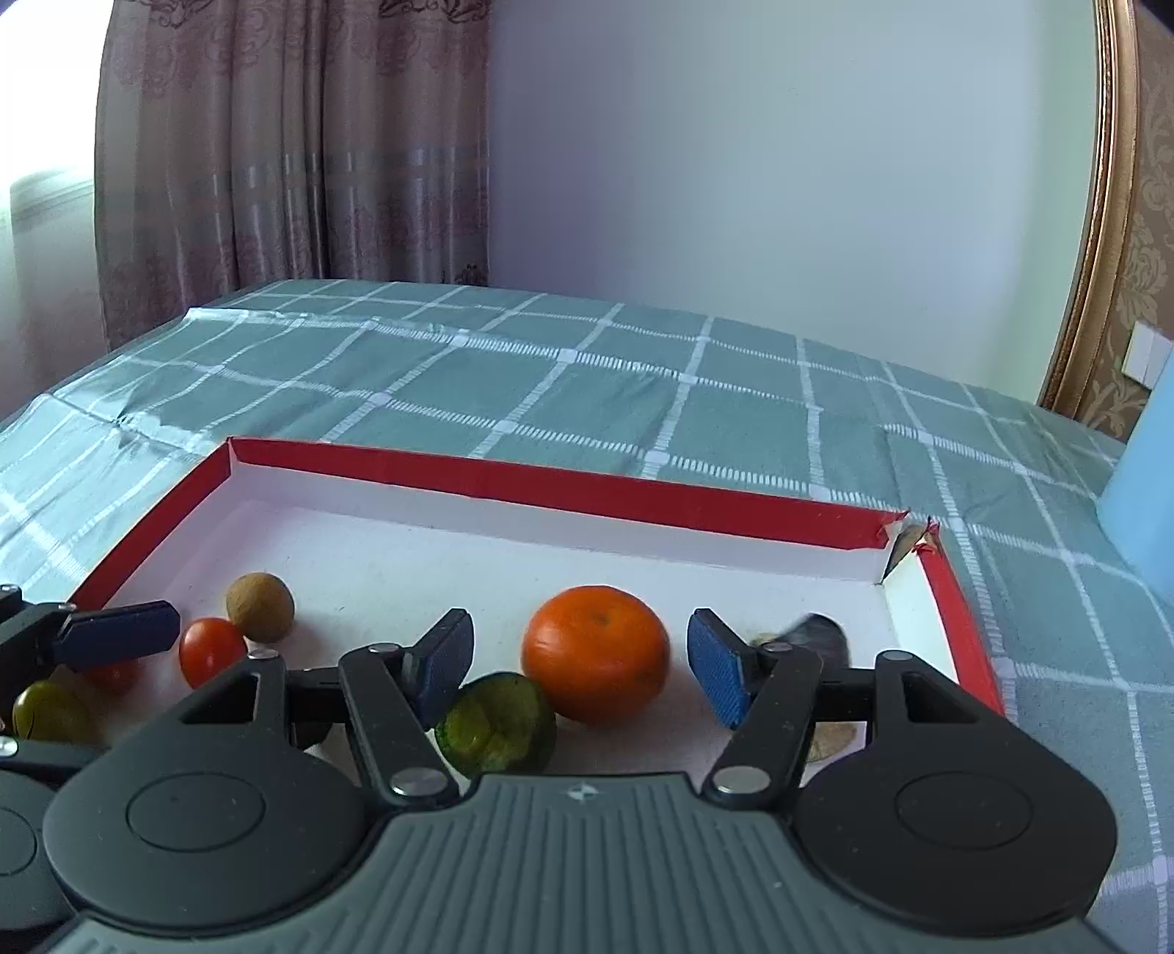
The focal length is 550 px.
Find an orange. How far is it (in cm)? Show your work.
Location: (593, 643)
Edges: (552, 598), (642, 708)
Size in the image = sqrt((642 - 552)^2 + (708 - 598)^2) = 142 px
Real size: about 4.3 cm
Depth = focal length * real size / size in the image = 550 * 4.3 / 142 = 16.7 cm
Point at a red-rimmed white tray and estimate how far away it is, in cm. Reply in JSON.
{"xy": [376, 541], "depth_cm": 22.5}
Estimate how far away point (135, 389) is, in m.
0.35
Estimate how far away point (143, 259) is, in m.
0.62
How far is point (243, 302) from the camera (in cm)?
54.9
